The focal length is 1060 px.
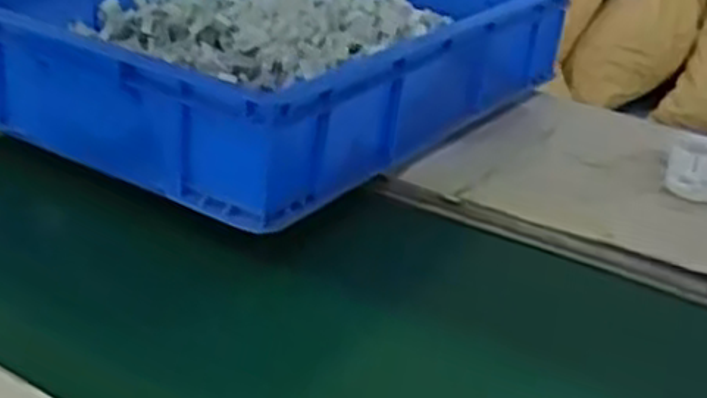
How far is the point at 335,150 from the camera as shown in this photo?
864 mm

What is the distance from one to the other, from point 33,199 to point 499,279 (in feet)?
1.46

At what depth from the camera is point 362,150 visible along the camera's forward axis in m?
0.91

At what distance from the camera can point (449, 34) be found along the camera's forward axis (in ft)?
3.32

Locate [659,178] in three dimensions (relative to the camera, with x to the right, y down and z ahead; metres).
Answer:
(0.290, -0.020, 1.012)

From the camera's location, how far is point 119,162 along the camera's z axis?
0.89 m

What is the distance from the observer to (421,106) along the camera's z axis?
98.0cm

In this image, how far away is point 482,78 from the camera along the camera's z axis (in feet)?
3.52

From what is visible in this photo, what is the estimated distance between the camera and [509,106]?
1138 millimetres

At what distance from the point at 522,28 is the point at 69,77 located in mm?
482

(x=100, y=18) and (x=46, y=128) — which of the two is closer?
(x=46, y=128)

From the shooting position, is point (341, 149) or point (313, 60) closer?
point (341, 149)

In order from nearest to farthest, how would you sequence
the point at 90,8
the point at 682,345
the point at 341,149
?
the point at 682,345 < the point at 341,149 < the point at 90,8

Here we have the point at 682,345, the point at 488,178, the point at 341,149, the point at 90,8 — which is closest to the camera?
the point at 682,345

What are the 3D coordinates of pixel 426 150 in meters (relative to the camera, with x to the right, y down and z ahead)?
(0.070, -0.046, 1.007)

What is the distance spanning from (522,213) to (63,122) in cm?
40.7

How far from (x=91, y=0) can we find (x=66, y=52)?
24.5 cm

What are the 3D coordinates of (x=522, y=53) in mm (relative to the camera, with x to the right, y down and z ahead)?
(180, -155, 1131)

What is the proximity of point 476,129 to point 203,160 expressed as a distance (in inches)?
14.07

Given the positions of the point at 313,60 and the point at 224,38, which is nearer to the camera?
the point at 313,60

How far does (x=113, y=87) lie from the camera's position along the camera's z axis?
2.809 feet

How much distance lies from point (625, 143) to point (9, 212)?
1.997ft

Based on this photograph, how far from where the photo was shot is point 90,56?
2.824ft
